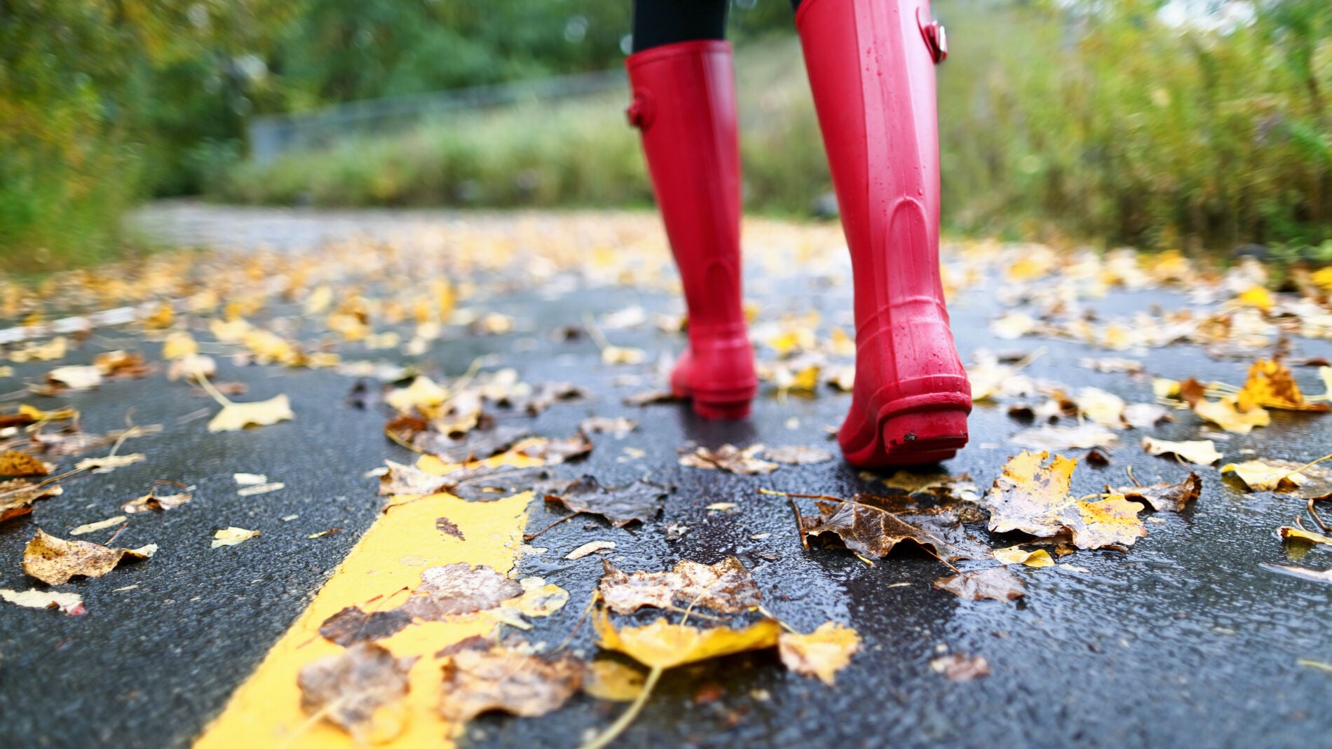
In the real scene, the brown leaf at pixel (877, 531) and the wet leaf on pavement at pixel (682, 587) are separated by 13.9 cm, point to point.
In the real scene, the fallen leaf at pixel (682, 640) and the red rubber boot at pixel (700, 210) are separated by 45.7 cm, point to point.
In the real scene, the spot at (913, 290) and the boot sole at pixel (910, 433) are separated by 9.6 cm, point to point.
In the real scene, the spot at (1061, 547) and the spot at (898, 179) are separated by 25.8 cm, point to point.
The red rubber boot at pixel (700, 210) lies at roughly 87.0 cm from the camera.
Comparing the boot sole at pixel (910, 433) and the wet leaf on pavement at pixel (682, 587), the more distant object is the boot sole.
